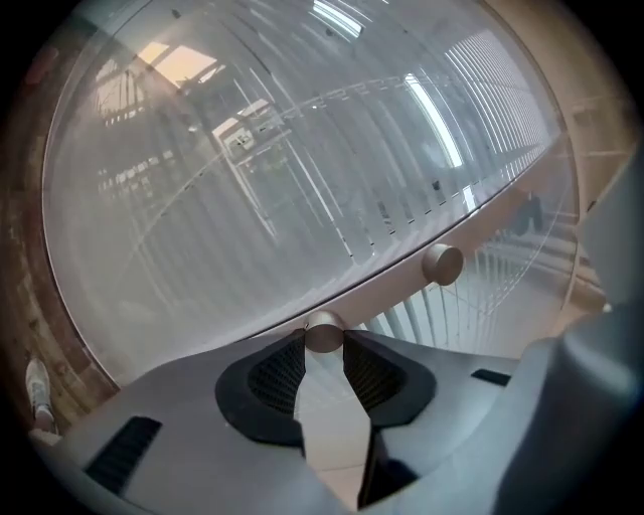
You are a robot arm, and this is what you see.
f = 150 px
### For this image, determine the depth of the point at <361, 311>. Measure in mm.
127

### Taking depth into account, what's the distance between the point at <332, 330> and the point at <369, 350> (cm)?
4

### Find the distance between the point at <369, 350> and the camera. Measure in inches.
3

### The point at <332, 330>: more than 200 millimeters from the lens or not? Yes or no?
no

